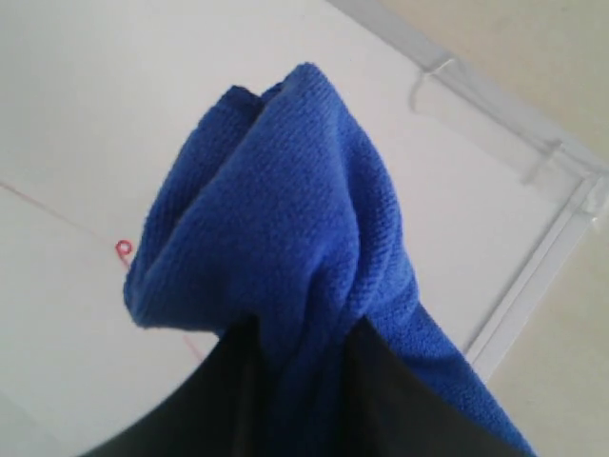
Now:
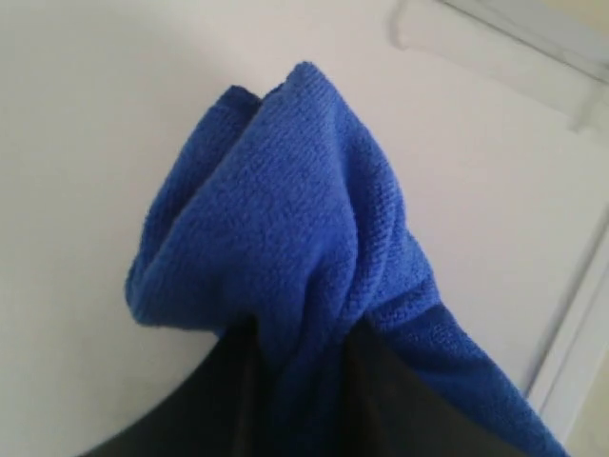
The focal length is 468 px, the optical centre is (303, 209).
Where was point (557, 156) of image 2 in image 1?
[507, 200]
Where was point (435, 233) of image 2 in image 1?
[420, 241]
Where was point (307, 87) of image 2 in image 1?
moved
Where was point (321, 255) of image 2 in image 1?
moved
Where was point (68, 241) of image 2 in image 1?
hidden
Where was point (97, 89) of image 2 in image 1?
hidden
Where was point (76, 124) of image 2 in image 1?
hidden
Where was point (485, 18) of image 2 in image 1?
[476, 100]
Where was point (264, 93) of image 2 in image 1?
hidden
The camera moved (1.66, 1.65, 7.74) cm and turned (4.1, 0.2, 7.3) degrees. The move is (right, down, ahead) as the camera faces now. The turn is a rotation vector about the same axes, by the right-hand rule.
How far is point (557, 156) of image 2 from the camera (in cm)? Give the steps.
Match in image 1: (507, 200)
Lens distortion: small
Without the rotation = (507, 200) rotated by (-4.1, -0.2, -7.3) degrees = (504, 208)
Shift in x = 504 − 557 = -53 px
Pixels from centre = 504 − 303 = 201 px
Depth = (focal length × move right − pixels from centre × move ahead) ÷ shift = (468 × 1.66 − 201 × 7.74) ÷ (-53) = (776.88 − 1555.74) ÷ (-53) = -778.86 ÷ (-53) = 14.7 cm
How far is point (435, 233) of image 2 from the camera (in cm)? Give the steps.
Match in image 1: (420, 241)
Lens distortion: small
Without the rotation = (420, 241) rotated by (-4.1, -0.2, -7.3) degrees = (424, 260)
Shift in y = 260 − 233 = 27 px
Pixels from centre = 260 − 209 = 51 px
Depth = (focal length × move down − pixels from centre × move ahead) ÷ shift = (468 × 1.65 − 51 × 7.74) ÷ 27 = (772.2 − 394.74) ÷ 27 = 377.46 ÷ 27 = 14.0 cm
